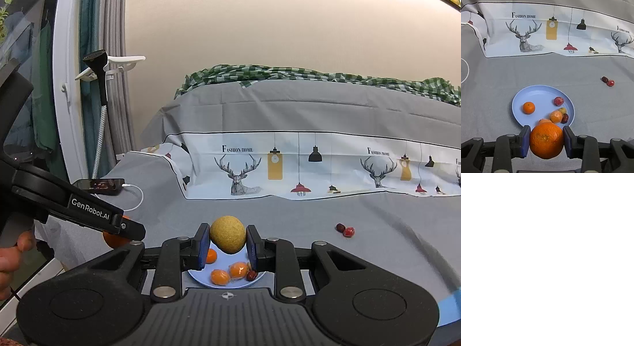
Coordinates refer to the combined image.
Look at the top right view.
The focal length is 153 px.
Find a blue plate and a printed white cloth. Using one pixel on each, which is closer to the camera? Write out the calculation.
Blue plate: pixel (531, 94), depth ≈ 51.9 cm
Printed white cloth: pixel (572, 37), depth ≈ 81.5 cm
Depths: 51.9 < 81.5
Closer: blue plate
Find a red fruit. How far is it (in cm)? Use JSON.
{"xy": [558, 101], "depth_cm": 50.0}
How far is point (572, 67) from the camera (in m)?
0.691
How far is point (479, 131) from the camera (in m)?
0.356
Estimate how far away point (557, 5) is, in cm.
69.9
